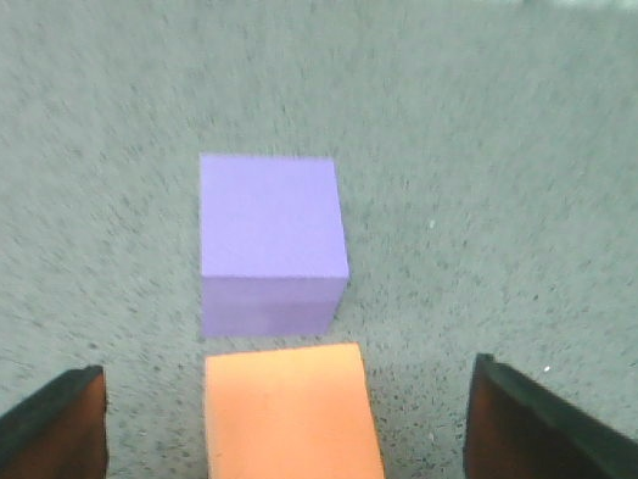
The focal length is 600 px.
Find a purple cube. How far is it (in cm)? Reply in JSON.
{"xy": [275, 271], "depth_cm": 23.9}
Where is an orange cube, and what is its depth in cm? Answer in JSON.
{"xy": [297, 474], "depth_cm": 20.2}
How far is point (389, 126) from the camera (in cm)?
37.0
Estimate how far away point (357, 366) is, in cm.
22.4
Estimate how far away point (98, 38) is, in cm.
37.5
